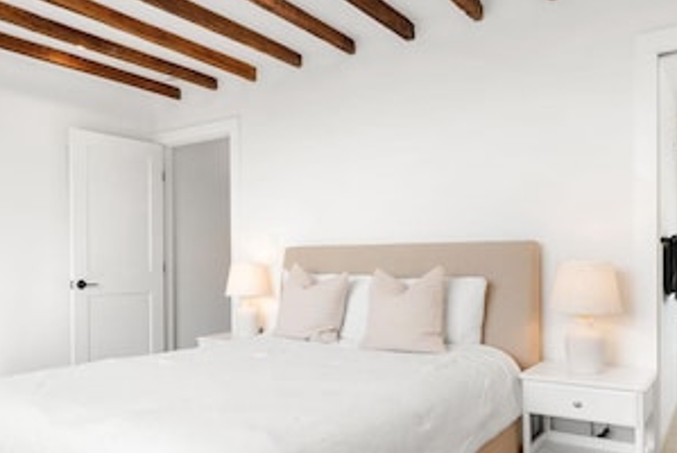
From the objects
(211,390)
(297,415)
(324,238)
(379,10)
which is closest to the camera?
(297,415)

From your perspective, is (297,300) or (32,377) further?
(297,300)

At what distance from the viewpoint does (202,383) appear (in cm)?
216

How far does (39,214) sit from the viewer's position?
4177 mm

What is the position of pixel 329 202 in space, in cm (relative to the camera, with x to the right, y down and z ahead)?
(-7, -15, 401)

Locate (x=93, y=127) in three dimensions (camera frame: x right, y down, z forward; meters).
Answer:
(-1.91, -0.75, 4.62)

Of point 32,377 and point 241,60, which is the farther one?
point 241,60

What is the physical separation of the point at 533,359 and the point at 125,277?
10.3 ft

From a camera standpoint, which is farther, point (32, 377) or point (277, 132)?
point (277, 132)

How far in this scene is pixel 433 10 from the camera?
3.48 meters

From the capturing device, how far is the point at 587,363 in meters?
2.79

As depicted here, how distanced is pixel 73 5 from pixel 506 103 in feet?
7.60

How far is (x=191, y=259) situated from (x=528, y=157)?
3323 millimetres

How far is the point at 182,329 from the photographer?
531 centimetres

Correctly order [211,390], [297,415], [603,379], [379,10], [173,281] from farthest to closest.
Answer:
[173,281] > [379,10] > [603,379] > [211,390] > [297,415]

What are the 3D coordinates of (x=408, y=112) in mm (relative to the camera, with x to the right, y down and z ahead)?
(410, -679, 3718)

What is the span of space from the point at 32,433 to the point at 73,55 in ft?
9.82

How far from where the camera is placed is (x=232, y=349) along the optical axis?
2996 mm

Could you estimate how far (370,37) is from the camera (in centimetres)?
384

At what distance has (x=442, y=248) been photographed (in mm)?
3398

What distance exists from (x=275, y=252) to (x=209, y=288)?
68.6 inches

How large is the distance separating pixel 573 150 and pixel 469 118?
1.98 feet

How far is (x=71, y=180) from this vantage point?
14.2 feet
